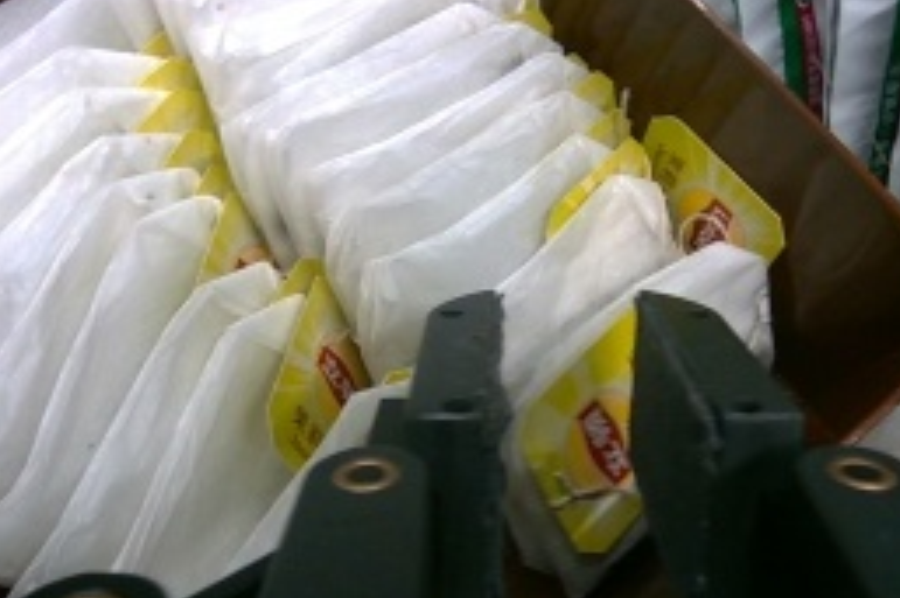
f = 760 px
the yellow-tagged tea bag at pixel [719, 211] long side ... 3 centimeters
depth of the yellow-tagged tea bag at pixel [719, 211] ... 13 centimeters
